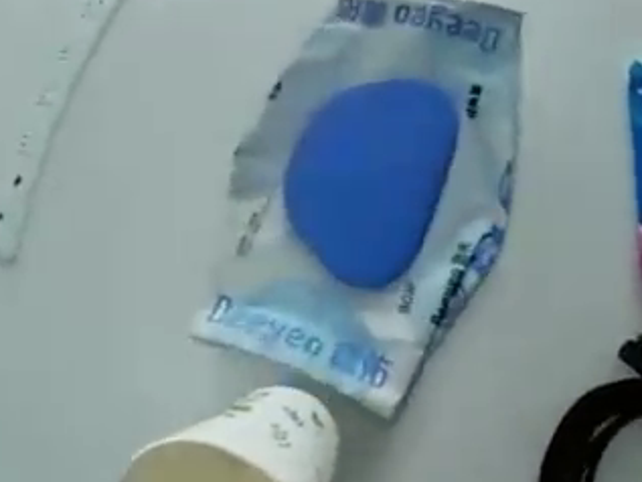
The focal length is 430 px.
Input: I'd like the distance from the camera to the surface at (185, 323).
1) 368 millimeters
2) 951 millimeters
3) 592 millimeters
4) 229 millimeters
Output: 4)
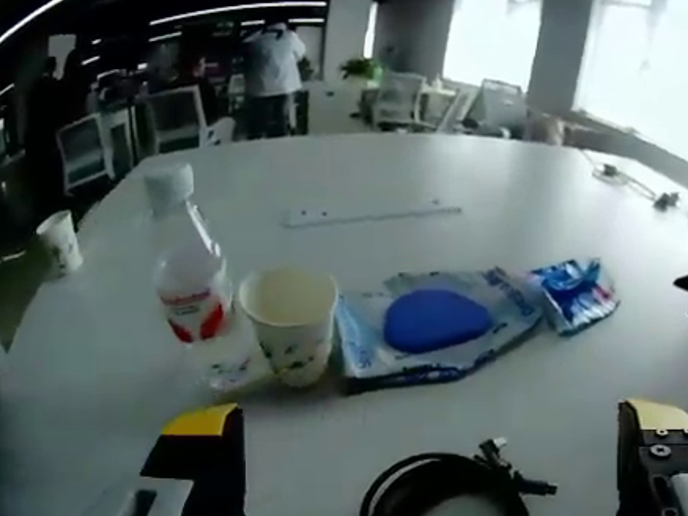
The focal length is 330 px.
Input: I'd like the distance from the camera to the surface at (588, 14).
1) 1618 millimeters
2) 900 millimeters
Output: 1)
